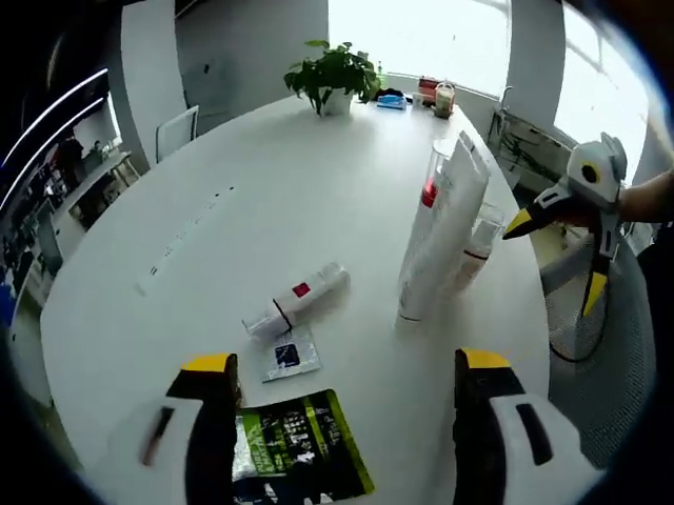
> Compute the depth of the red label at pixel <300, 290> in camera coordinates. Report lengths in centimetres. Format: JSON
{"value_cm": 21.8}
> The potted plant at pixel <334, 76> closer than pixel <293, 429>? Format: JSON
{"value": false}
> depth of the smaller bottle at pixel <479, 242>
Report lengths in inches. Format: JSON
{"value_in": 6.5}
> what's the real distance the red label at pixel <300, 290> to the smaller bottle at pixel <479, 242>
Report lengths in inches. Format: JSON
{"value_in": 6.9}
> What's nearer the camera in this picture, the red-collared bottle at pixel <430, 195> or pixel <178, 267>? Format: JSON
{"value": "red-collared bottle at pixel <430, 195>"}
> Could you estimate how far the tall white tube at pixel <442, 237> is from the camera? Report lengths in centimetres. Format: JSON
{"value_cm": 11.9}
